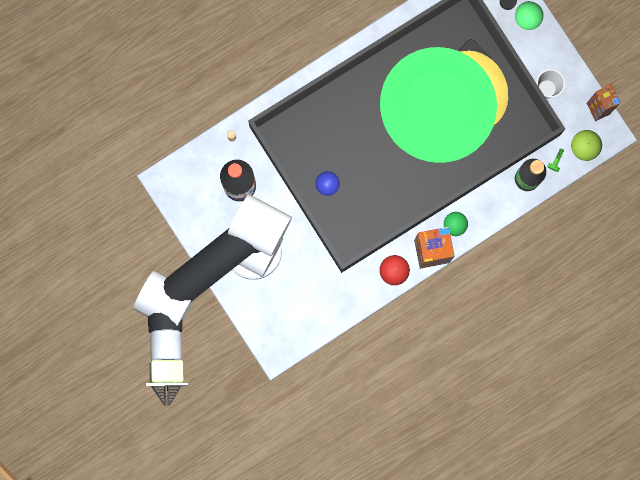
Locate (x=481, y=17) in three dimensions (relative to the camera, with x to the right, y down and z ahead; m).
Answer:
(0.375, -0.516, 5.088)

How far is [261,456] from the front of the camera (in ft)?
18.481

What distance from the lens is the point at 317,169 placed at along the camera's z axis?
5.085 metres

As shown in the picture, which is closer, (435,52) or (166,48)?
(435,52)

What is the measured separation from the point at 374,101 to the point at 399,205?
0.250m

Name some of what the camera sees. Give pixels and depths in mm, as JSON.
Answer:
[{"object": "cup", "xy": [551, 83], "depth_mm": 5101}]

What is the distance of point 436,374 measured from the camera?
565.1 cm

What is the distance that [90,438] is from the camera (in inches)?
221.92

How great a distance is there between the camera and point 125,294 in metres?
5.668

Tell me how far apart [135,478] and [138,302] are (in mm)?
851

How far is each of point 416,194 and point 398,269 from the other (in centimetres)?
19.4

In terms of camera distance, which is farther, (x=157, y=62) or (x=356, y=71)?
(x=157, y=62)

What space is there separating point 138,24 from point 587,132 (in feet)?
4.351

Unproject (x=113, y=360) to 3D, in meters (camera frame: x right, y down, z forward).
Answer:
(-0.532, 0.311, 5.654)

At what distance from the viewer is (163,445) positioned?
5635mm

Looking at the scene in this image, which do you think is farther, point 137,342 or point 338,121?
point 137,342

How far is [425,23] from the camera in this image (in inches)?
201.33

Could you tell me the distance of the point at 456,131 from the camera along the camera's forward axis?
197.77 inches
